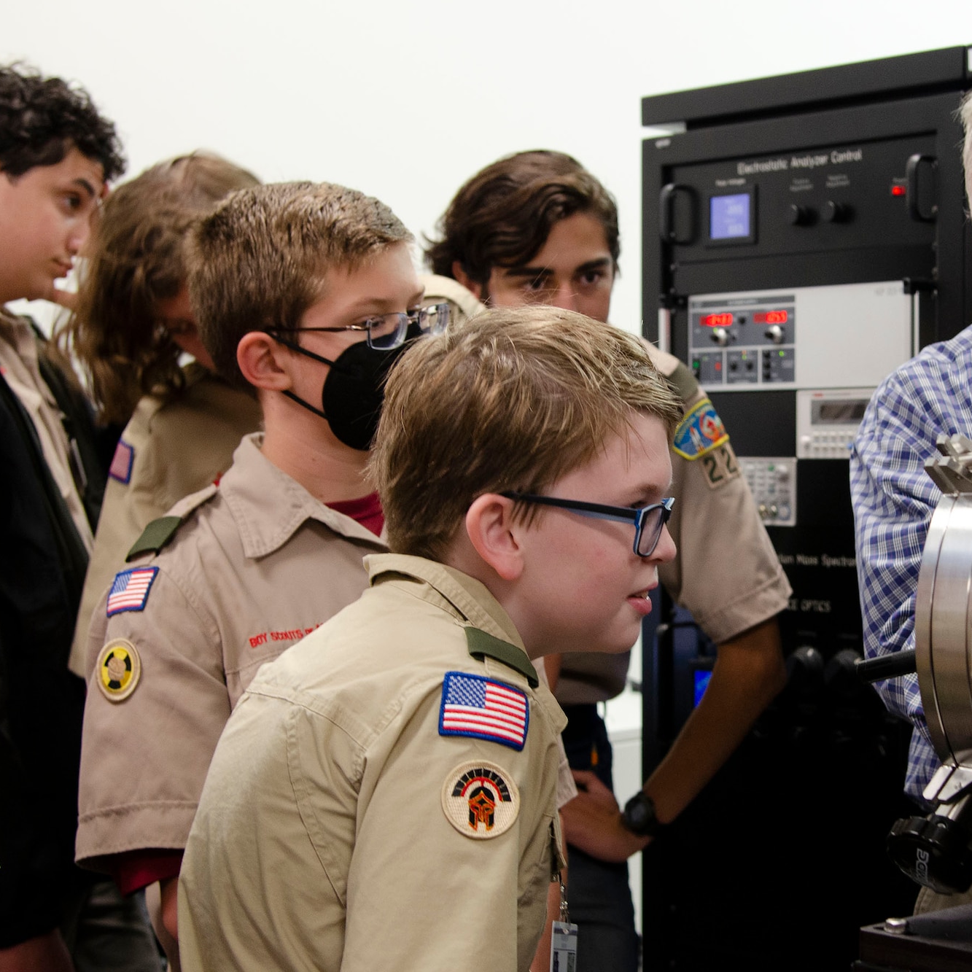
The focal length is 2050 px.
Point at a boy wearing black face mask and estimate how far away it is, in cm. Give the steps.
Position in the image: (257, 521)
Endpoints: (123, 883), (356, 195)
Size in the image = √((356 - 123)² + (883 - 195)²) = 726 px
True size ≈ 71.0 cm
Distance from the camera = focal length × true size / size in the image = 2050 × 71.0 / 726 = 200.5 cm
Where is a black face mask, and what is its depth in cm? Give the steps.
Position in the image: (352, 391)
Endpoints: (342, 442), (362, 342)
Size in the image = √((362 - 342)² + (442 - 342)²) = 102 px
True size ≈ 10.1 cm
Distance from the camera = focal length × true size / size in the image = 2050 × 10.1 / 102 = 203.0 cm
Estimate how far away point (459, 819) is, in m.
1.50
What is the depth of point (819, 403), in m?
2.73
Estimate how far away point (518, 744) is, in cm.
153.8
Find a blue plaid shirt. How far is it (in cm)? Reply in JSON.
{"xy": [963, 407], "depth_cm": 205.7}
